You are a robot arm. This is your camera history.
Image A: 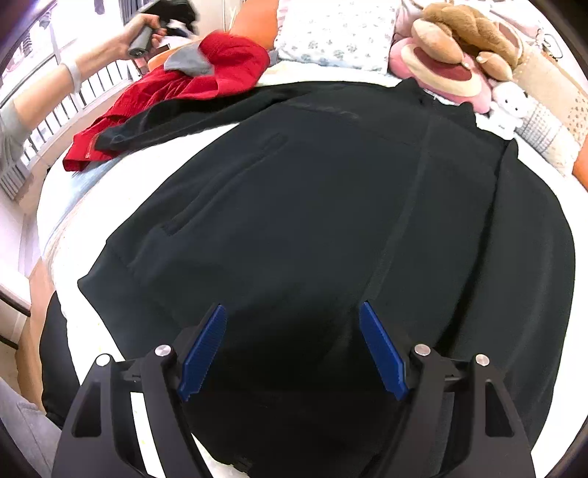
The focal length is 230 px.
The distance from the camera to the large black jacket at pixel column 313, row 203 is 0.188 m.
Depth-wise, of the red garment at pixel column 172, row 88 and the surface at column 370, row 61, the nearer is the red garment at pixel column 172, row 88.
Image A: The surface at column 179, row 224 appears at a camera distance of 0.185 m.
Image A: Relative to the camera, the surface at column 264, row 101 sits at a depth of 0.337 m.
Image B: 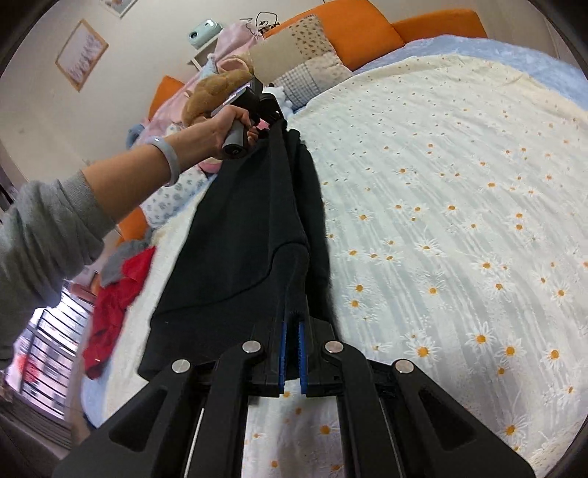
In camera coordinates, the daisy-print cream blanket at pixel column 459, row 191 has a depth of 0.136 m.
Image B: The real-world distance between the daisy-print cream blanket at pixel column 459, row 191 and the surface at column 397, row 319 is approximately 0.108 m.
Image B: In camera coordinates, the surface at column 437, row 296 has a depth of 0.109 m.
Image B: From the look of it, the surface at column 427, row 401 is 0.051 m from the camera.
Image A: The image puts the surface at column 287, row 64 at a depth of 0.494 m.
